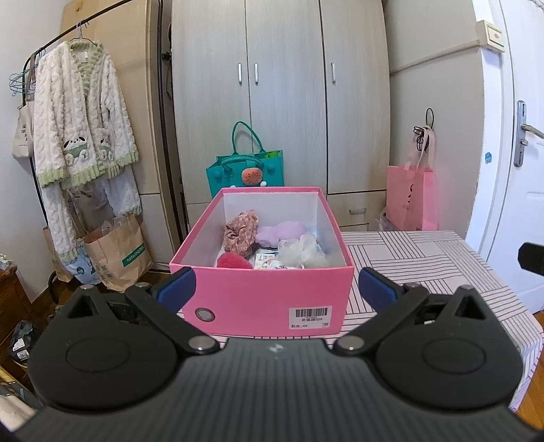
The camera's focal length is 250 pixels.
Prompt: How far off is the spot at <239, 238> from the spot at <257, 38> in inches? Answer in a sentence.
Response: In the real scene, the spot at <257, 38> and the spot at <239, 238> are separated by 37.9 in, point to point.

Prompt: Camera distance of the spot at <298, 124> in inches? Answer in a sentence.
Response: From where the picture was taken, the spot at <298, 124> is about 44.1 in away.

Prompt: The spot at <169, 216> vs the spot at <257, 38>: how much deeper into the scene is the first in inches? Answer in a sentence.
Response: The difference in camera distance, the spot at <169, 216> minus the spot at <257, 38>, is 16.0 in.

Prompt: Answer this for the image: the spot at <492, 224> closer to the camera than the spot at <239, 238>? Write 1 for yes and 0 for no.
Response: 0

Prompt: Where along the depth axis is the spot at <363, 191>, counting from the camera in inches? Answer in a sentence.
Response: Along the camera's viewing axis, the spot at <363, 191> is 50.1 in out.

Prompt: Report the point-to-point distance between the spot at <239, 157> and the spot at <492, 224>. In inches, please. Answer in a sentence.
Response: Taking depth into account, the spot at <239, 157> and the spot at <492, 224> are 37.1 in apart.

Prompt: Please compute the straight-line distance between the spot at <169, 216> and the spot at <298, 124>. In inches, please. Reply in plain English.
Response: Straight-line distance, the spot at <169, 216> to the spot at <298, 124>: 34.0 in.

